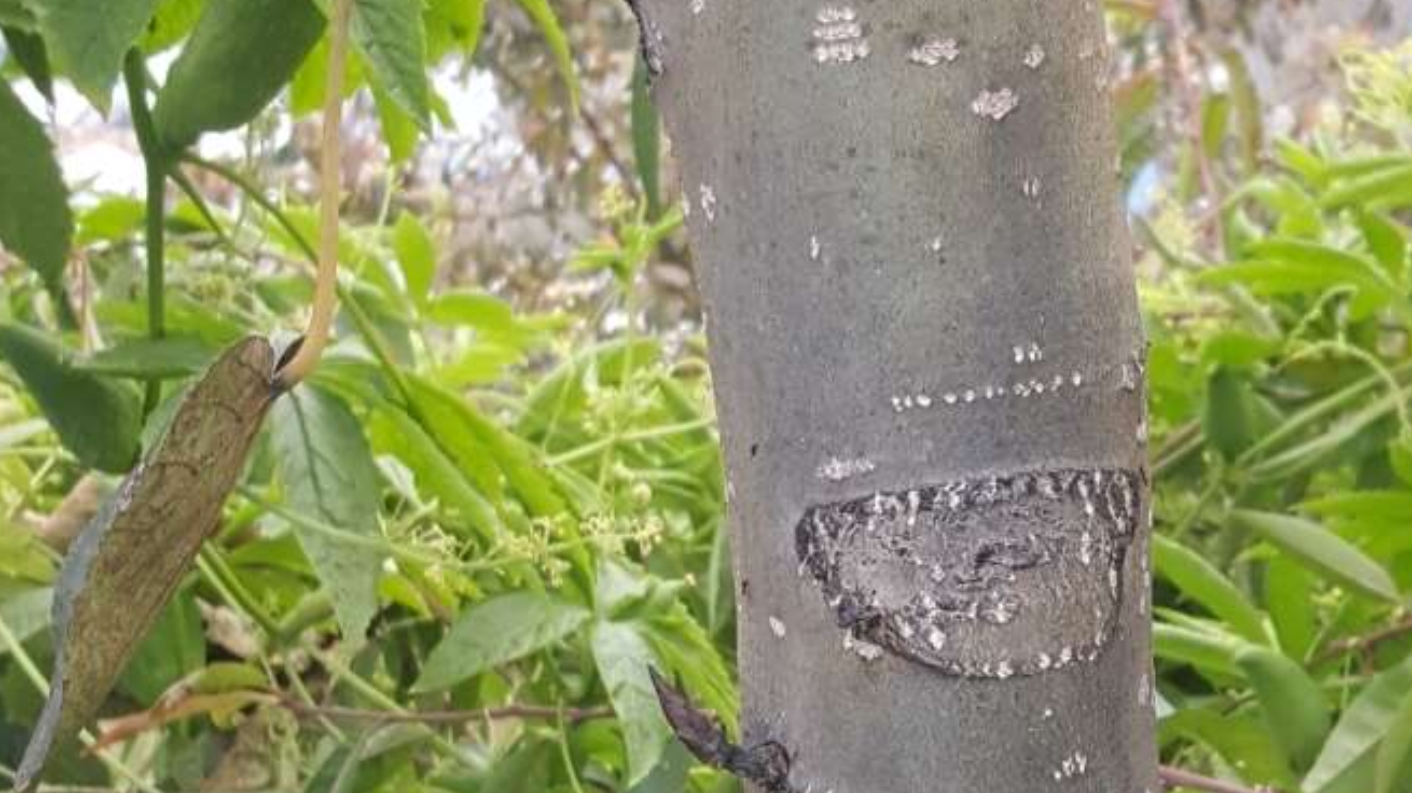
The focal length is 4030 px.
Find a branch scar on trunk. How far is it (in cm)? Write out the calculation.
Location: (979, 572)
Endpoints: (807, 576), (1126, 563)
Apparent size = √((1126 - 807)² + (576 - 563)²) = 319 px
Actual size ≈ 5.1 cm
Distance = focal length · actual size / apparent size = 4030 · 5.1 / 319 = 64.4 cm
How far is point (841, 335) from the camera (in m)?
0.637
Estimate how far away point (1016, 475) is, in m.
0.639
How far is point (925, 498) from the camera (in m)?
0.636
